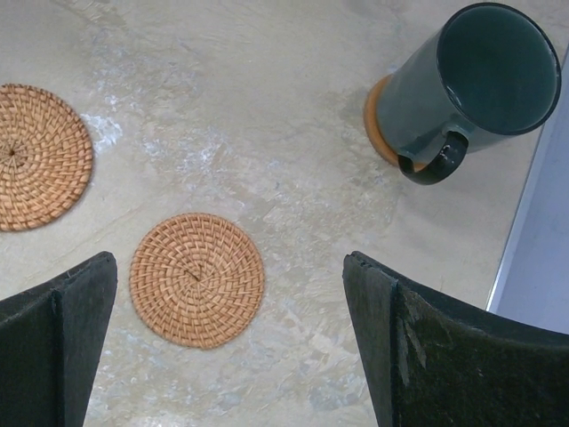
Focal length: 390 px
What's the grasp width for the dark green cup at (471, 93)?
7.8 cm
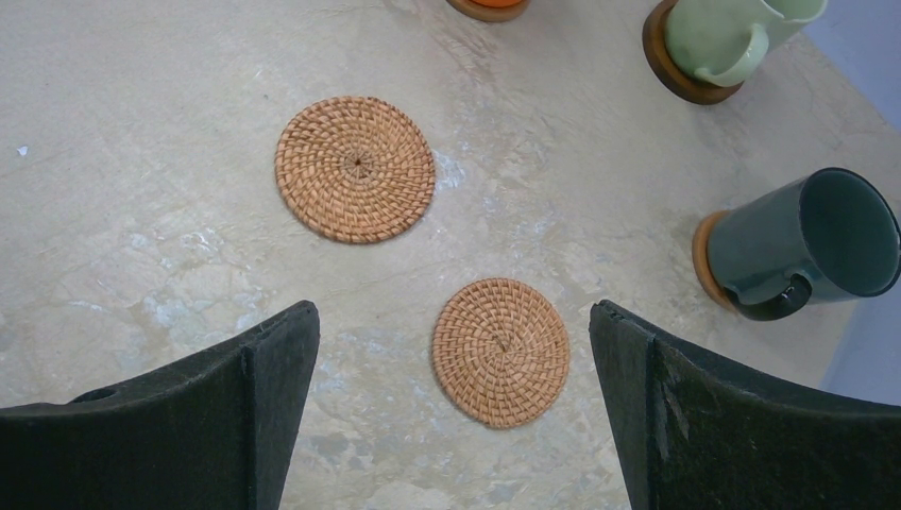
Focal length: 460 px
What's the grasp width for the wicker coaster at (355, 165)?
10.6 cm
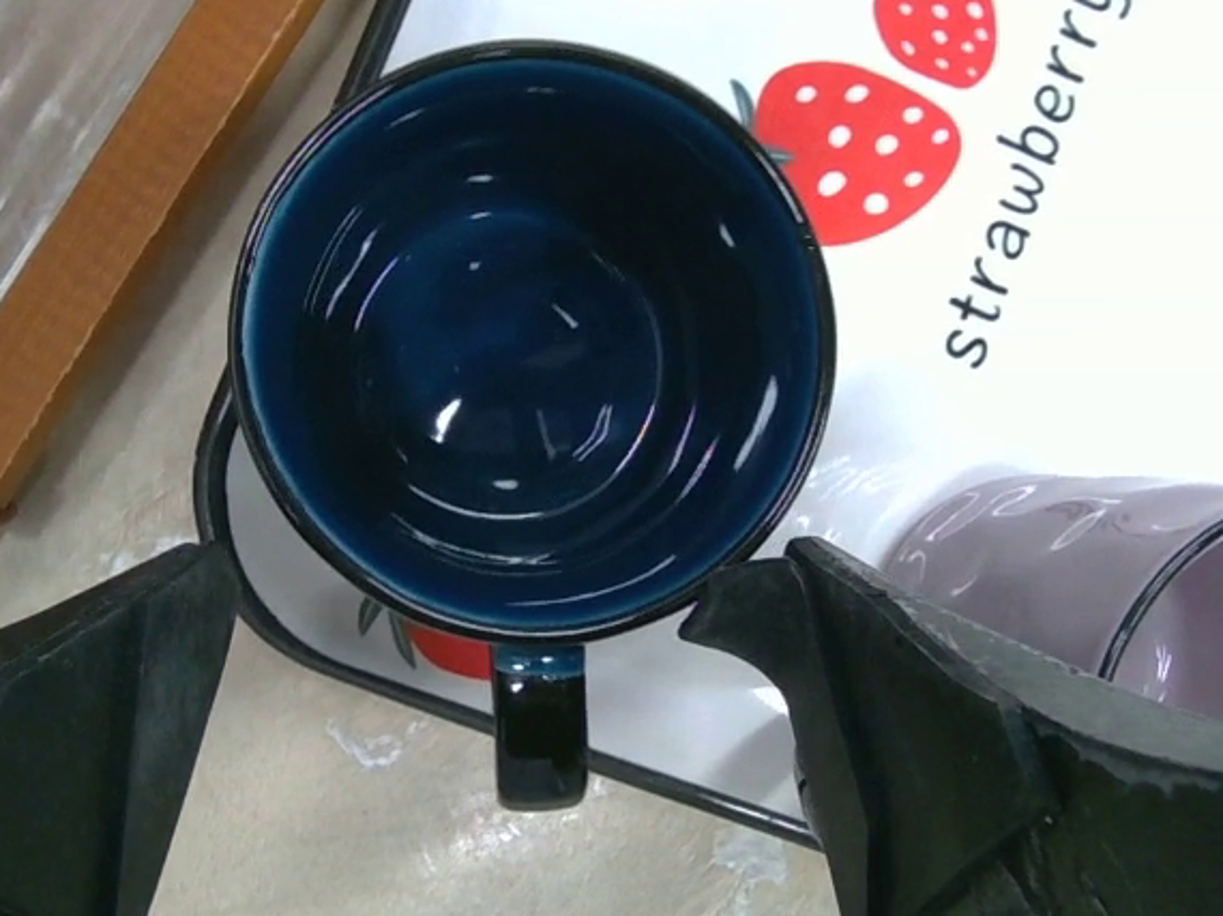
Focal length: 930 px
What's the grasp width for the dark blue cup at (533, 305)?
8.5 cm
